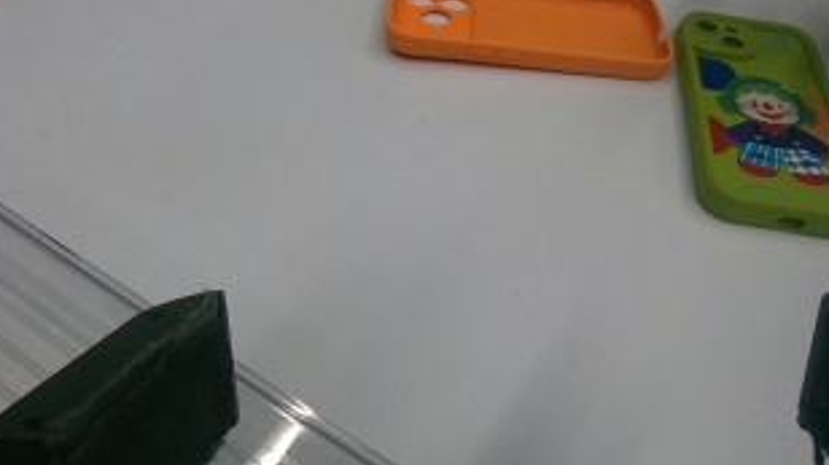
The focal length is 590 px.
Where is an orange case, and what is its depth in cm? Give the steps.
Position in the image: (480, 17)
Edge pixels: (388, 7), (669, 39)
Apparent size = sqrt((669 - 388)^2 + (39 - 7)^2) = 283 px
True size ≈ 15.7 cm
Depth = focal length * true size / apparent size = 590 * 15.7 / 283 = 32.7 cm
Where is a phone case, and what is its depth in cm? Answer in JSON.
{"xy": [776, 162], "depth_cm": 26.2}
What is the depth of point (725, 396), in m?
0.21
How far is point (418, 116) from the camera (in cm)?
27.9
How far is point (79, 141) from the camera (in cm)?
25.2
